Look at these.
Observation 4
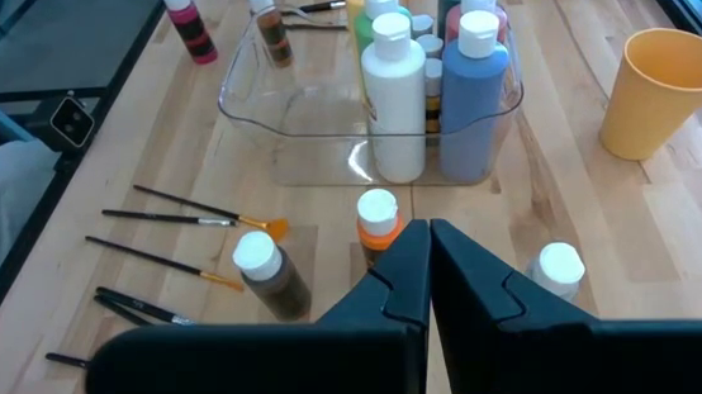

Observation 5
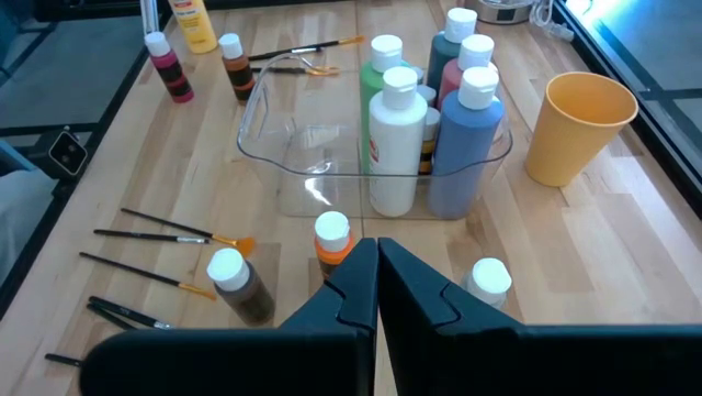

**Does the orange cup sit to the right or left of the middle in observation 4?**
right

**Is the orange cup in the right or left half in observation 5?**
right

